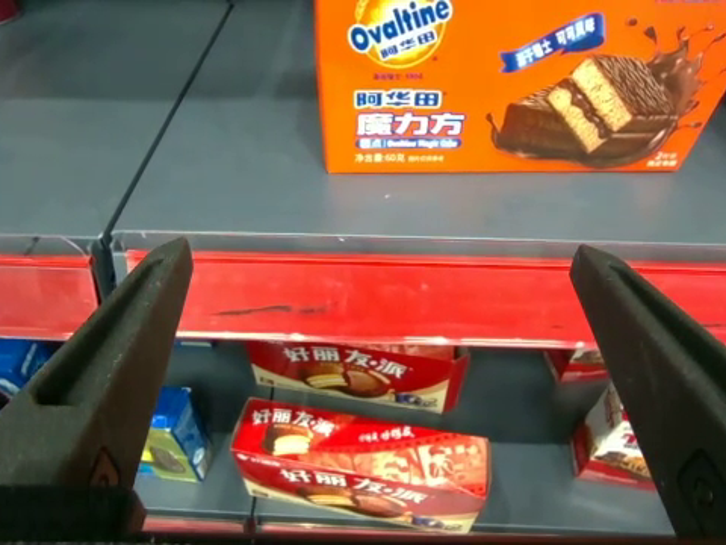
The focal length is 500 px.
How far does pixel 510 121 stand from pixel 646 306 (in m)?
0.15

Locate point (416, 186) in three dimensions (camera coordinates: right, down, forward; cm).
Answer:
(2.6, -4.2, 24.5)

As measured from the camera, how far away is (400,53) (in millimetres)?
205

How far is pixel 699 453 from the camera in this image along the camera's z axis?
78 mm

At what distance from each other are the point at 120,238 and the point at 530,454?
522 millimetres

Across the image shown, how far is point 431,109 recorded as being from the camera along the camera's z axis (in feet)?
0.74

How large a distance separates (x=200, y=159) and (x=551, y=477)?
517mm

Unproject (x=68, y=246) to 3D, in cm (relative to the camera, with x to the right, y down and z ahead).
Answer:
(-13.2, -1.2, 21.6)

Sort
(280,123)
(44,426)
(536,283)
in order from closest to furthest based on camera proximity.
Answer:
(44,426) → (536,283) → (280,123)

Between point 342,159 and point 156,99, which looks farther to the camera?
point 156,99

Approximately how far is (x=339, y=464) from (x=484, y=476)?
13.6 cm

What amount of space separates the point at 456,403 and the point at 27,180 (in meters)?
0.51

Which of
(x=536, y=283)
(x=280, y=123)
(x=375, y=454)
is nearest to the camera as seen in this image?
(x=536, y=283)

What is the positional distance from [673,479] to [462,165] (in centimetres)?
18.6

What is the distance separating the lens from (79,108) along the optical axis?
0.29m

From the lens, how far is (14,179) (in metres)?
0.25

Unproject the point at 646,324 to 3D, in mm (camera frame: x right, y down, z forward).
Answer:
(53, 10, 94)

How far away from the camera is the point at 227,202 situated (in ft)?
0.77

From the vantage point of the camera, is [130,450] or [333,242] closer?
[130,450]

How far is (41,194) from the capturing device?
0.784 feet

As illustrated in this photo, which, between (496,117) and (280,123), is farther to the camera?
(280,123)

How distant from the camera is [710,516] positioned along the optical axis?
0.251 feet

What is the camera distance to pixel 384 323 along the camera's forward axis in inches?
8.63
